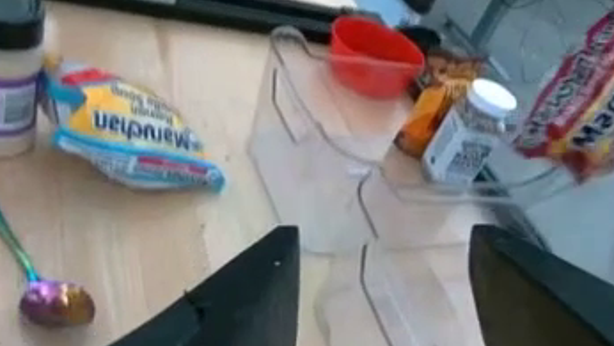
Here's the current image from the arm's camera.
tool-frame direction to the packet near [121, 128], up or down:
down
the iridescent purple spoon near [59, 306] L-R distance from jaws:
16.0 cm to the left
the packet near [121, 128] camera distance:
38.1 cm
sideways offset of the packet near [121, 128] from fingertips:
14.8 cm to the left
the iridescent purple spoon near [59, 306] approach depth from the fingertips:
17.1 cm
